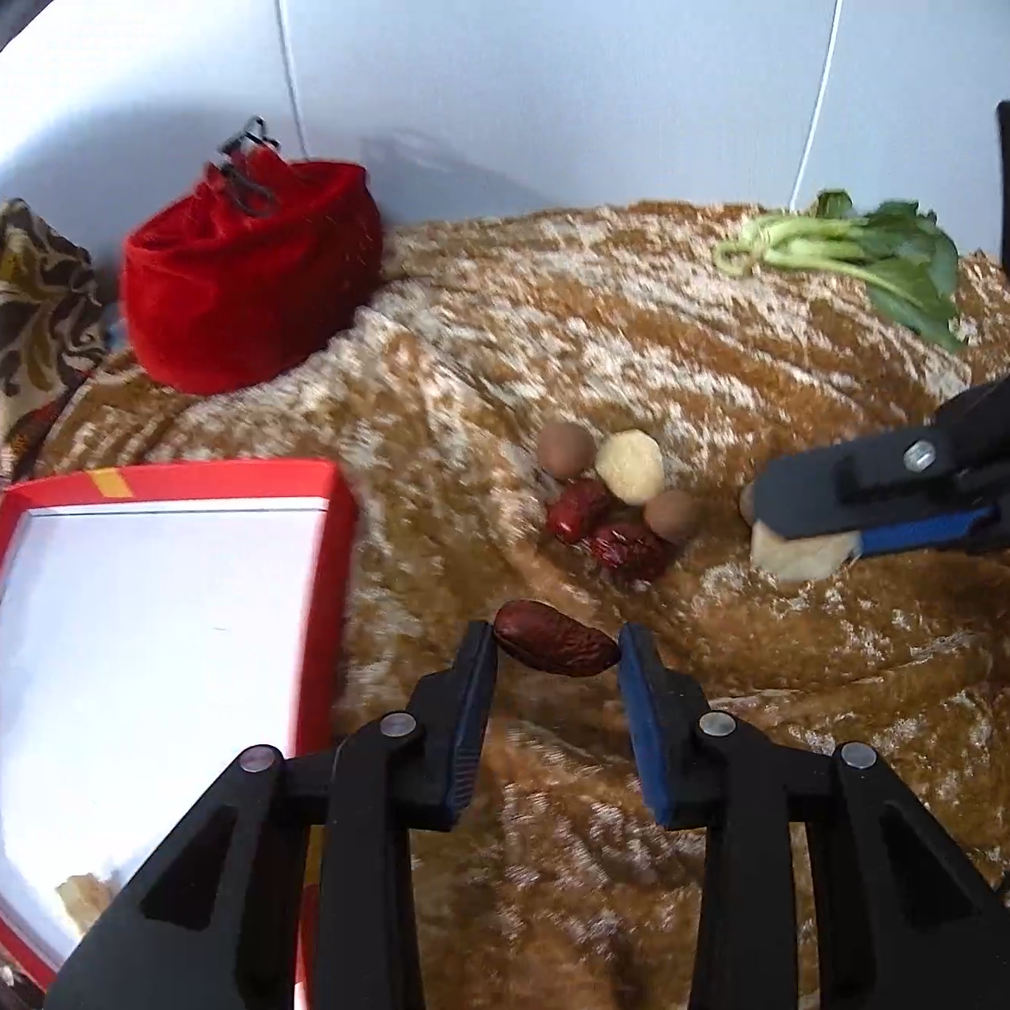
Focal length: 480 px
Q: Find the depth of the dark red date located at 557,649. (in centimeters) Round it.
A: 11 cm.
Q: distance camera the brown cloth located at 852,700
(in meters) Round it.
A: That's 0.13 m.
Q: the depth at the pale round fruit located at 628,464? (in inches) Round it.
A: About 7 in from the camera.
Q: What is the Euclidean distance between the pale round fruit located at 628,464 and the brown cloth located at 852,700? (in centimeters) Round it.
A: It's about 12 cm.
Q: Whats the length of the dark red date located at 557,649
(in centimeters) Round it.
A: Probably 3 cm.
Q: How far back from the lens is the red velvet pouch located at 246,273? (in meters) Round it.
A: 0.17 m from the camera.
